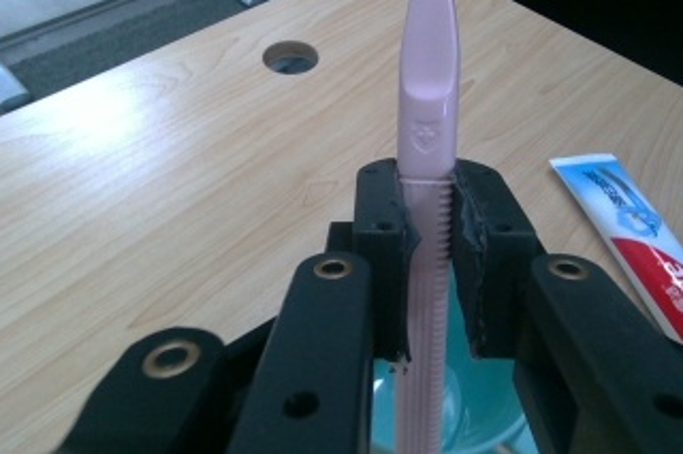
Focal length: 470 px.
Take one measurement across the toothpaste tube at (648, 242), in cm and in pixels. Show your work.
True size ≈ 3.8 cm
Endpoints: (621, 262), (668, 229)
Size in pixels = √((668 − 621)² + (262 − 229)²) = 57 px
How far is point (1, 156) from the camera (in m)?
0.315
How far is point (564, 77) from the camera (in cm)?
42.9
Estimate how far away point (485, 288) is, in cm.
8.2
